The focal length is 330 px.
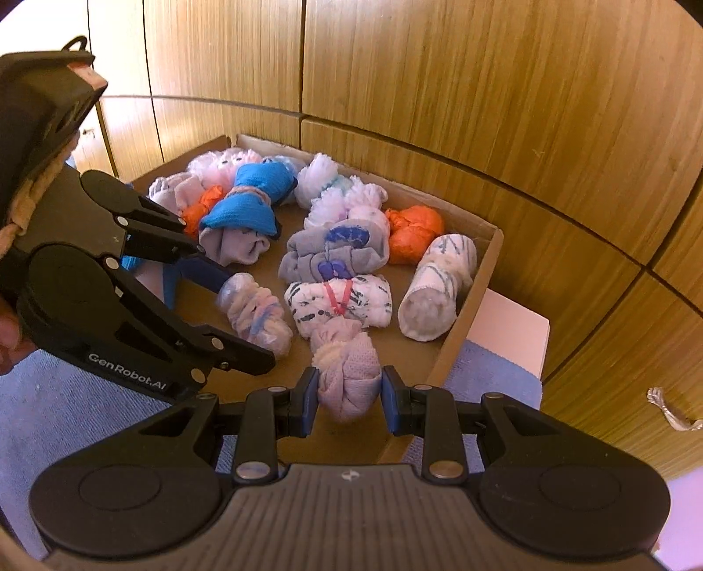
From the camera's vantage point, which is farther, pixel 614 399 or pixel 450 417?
pixel 614 399

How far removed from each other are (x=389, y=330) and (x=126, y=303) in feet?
0.527

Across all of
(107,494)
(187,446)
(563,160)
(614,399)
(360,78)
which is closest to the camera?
(107,494)

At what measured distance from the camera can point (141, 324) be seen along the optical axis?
10.6 cm

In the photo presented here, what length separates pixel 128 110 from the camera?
445 mm

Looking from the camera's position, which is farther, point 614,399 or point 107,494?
point 614,399

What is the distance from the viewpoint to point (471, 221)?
0.819 ft

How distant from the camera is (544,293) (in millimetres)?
254

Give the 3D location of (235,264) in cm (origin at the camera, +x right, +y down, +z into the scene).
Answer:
(-9.3, -3.0, 24.5)

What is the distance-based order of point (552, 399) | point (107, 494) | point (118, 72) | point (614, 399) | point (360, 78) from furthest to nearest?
point (118, 72), point (552, 399), point (614, 399), point (360, 78), point (107, 494)

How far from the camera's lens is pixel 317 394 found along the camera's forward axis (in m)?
0.127

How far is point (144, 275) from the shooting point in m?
0.186

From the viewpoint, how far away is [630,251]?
0.586 ft

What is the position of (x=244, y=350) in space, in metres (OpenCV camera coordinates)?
(-0.055, 0.025, 0.158)

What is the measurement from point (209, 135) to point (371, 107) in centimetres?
25.8

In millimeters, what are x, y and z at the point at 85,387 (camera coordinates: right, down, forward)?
(-187, 60, 165)

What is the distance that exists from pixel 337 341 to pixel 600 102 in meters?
0.222

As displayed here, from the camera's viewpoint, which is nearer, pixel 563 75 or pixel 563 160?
pixel 563 75

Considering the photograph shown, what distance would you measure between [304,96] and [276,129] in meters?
0.060

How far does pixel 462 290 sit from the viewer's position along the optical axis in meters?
0.212

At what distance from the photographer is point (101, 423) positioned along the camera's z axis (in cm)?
15.2

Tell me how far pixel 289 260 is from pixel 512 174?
176mm

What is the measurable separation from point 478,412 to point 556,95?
0.204 m
